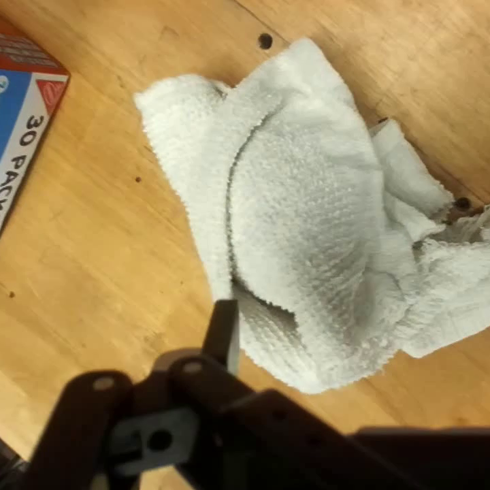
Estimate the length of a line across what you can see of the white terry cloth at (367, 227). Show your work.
Real span ≈ 20.2 cm
Edges: (292, 45), (421, 355)
Span in pixels = √((421 - 292)² + (355 - 45)²) = 336 px
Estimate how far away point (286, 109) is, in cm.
27.2
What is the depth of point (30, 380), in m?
0.455
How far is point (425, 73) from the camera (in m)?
0.293
